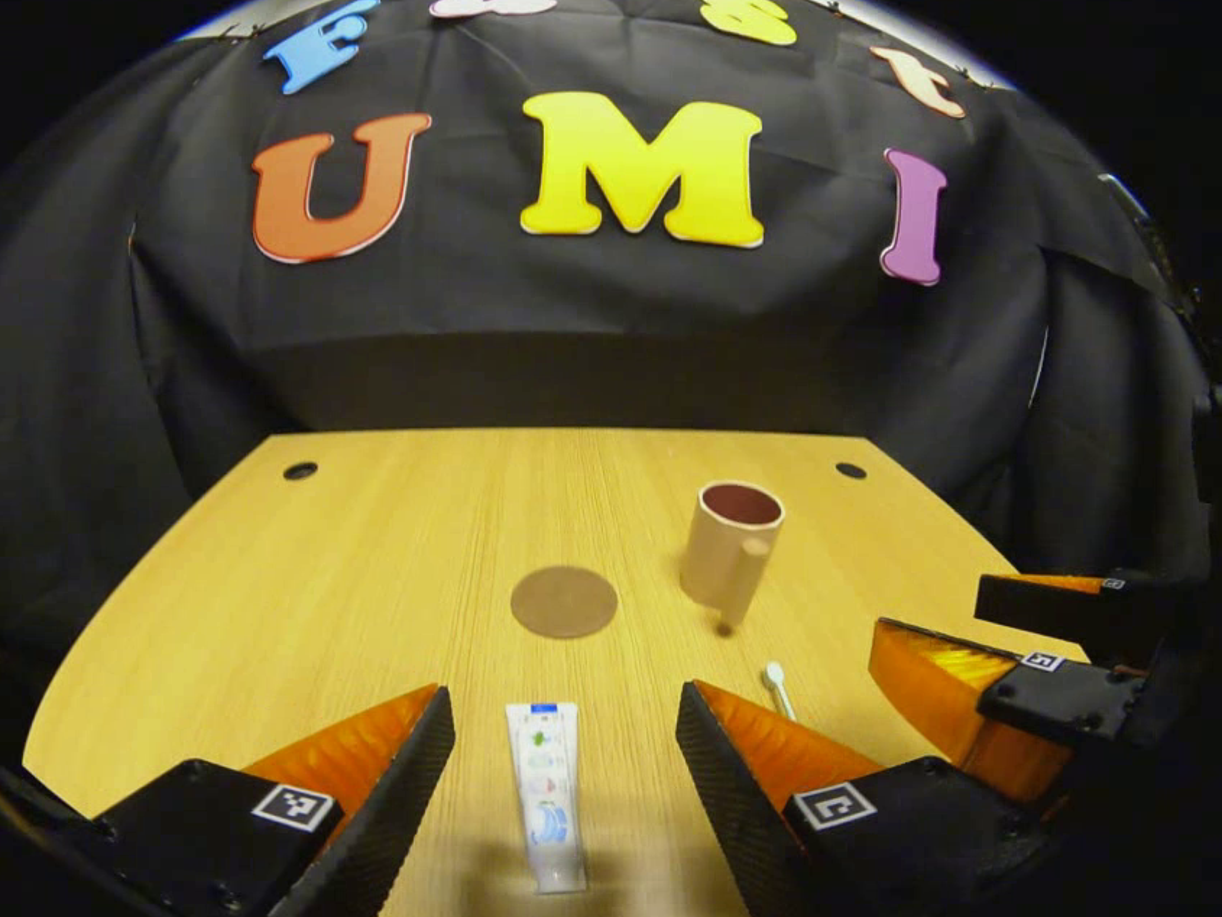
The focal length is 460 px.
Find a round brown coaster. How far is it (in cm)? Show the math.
Location: (564, 602)
Edge pixels: (511, 602), (616, 602)
Size in the image = 616 - 511 = 105 px
True size: about 8.8 cm
Depth = focal length * true size / size in the image = 460 * 8.8 / 105 = 38.6 cm
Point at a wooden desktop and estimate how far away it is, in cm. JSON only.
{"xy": [331, 586], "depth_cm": 37.8}
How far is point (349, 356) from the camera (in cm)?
58.4
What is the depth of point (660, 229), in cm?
51.4
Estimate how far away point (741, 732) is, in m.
0.11
